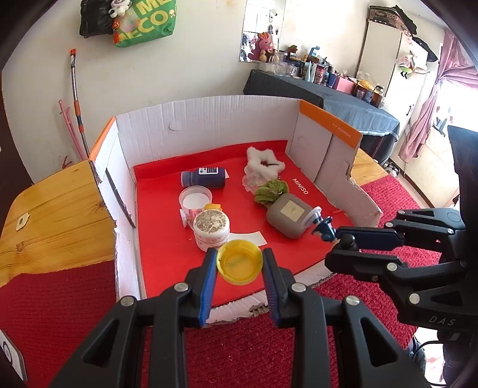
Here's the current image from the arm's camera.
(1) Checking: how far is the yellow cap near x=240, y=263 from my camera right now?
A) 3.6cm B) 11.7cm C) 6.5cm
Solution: B
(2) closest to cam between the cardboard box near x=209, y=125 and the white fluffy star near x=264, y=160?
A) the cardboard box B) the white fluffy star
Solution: A
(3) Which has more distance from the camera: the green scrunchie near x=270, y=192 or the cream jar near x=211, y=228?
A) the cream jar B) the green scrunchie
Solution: B
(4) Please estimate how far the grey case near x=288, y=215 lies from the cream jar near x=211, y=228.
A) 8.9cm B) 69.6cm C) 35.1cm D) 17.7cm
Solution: A
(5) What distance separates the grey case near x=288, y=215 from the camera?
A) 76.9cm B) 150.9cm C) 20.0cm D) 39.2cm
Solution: C
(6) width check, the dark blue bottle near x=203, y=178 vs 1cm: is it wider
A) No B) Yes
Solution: B
